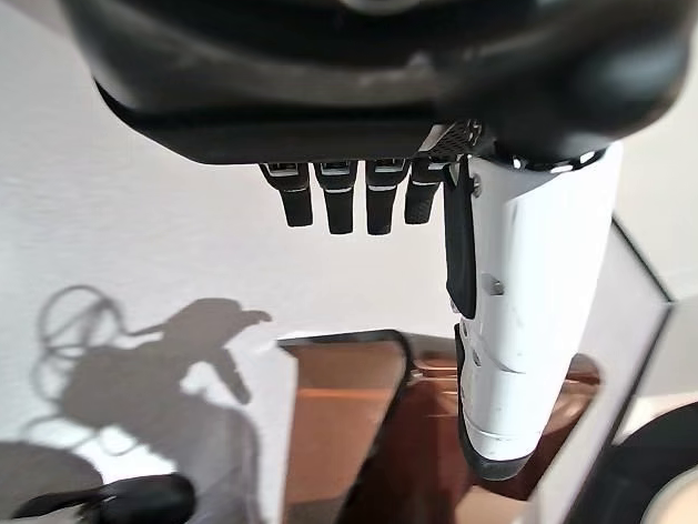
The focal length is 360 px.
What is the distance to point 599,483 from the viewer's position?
47.0cm

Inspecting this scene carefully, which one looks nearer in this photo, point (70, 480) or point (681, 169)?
point (70, 480)

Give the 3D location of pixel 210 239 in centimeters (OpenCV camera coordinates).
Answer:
(-22.6, -3.7, 58.3)

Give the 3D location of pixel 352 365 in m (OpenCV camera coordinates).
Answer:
(0.005, 0.180, 0.618)

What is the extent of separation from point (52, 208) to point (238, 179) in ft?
0.88

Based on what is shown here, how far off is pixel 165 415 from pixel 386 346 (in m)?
0.34

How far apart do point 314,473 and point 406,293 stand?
1.204 ft

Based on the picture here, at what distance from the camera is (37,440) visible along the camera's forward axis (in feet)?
1.32

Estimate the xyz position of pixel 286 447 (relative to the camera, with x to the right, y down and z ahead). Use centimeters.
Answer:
(-9.0, 26.9, 52.1)

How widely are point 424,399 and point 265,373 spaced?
333 mm

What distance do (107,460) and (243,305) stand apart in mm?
246

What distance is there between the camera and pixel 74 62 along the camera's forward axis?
58.6 cm

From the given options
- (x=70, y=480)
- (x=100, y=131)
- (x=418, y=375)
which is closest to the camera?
(x=418, y=375)

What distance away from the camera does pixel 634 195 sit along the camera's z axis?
130.2 centimetres

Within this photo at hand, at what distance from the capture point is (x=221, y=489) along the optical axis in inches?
18.33

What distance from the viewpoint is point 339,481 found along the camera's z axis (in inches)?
21.12

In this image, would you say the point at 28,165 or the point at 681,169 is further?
the point at 681,169

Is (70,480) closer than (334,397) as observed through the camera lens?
Yes

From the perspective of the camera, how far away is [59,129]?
1.756ft

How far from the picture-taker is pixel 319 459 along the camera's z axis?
0.54 m

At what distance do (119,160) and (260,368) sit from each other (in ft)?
1.28

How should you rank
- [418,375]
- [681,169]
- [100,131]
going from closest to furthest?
[418,375]
[100,131]
[681,169]

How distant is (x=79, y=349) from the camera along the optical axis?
45.0cm
